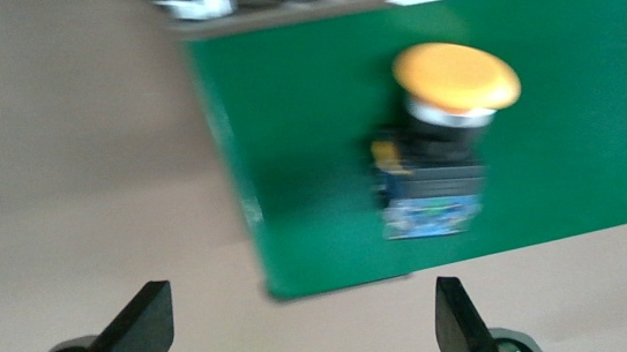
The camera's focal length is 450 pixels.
Forward distance along the tool axis, fingertips to the yellow-capped button @ (x=438, y=142)?
Still 2cm.
How much left-right adjustment before the fingers are lined up with the yellow-capped button @ (x=438, y=142)?
About 5cm to the right.
What vertical offset, in the gripper frame, lies between the yellow-capped button @ (x=438, y=142) and the gripper's approach axis?
Moving 5cm up aligns it.
